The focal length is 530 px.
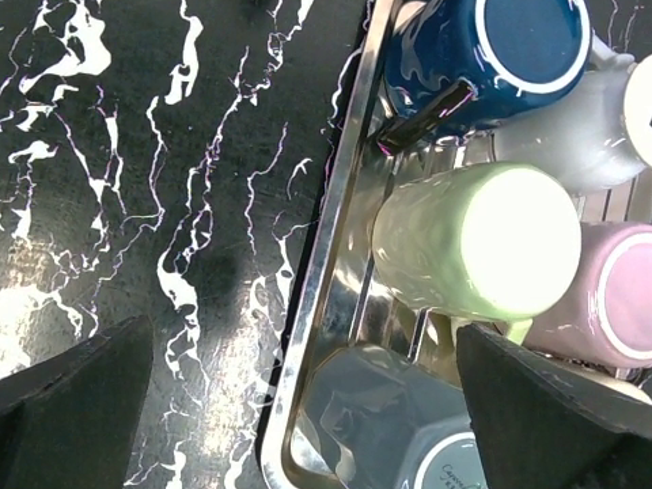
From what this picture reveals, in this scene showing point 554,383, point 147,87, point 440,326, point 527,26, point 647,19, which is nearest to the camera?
point 554,383

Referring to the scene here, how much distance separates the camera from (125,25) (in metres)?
0.290

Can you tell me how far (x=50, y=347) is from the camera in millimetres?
274

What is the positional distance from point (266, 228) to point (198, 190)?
45 millimetres

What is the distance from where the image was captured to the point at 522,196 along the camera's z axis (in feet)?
0.865

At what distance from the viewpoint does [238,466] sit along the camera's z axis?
1.002ft

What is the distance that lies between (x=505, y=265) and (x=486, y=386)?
14.4 cm

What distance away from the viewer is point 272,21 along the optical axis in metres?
0.317

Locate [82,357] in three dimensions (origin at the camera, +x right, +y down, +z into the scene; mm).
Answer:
(-50, 23, 107)

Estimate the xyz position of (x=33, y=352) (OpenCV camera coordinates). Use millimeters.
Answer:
(-154, 57, 272)

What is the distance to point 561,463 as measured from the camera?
0.089 metres

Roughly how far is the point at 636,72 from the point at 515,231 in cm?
11.1

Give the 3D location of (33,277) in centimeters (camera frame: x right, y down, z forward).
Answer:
(-15.4, 1.7, 27.2)

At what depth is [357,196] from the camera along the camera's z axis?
0.331 metres

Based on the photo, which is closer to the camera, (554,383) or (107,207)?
(554,383)

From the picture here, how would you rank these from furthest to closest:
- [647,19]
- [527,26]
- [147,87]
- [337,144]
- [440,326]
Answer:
[647,19] > [440,326] > [337,144] > [147,87] > [527,26]

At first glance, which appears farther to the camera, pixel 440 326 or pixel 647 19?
pixel 647 19

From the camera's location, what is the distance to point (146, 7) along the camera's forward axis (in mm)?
293

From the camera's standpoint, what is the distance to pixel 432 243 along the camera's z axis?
269 mm

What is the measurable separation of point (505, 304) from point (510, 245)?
2.9 cm

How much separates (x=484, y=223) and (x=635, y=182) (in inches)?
8.68

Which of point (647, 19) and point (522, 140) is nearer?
point (522, 140)

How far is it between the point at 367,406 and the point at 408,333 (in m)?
0.093
